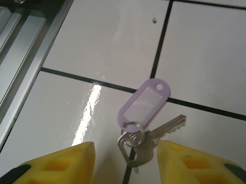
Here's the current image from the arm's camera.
Is the lilac tag at (x=144, y=102) still farther away than 51mm along the line the tool tip is pointing? Answer in JSON.
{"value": false}
Find the gripper displacement, left-right and up-down in the camera view, that aligns it with the silver key at (x=169, y=126). I need it in millimeters. Answer in JSON. Positive means right and down.
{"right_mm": 32, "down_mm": -2}
I need the distance between the fingertips and the aluminium rail at (x=23, y=57). I need it in millimeters. Answer in JSON.
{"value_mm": 127}
Left or right of the gripper: the lilac tag at (x=144, y=102)? Answer in JSON.
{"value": "right"}
Does the hand have to go higher or lower in its camera image to point at the lilac tag at (x=144, y=102)? Answer in JSON.
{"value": "up"}
